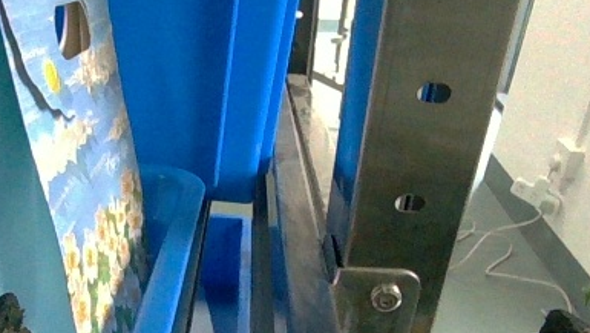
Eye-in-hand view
Taken left-right from the claw, the gift bag seen at x=55, y=194 is located 6.6 centimetres to the left.
Taken left-right from the claw, the steel rack post seen at x=445, y=71 is located 7.0 centimetres to the right.
Counting only the direction the gripper points, the steel rack post seen at x=445, y=71 is ahead of the jaw tips by 14.4 centimetres.
For the fingertips to be even with the gift bag seen at x=55, y=194, the arm must advance 9.2 centimetres.
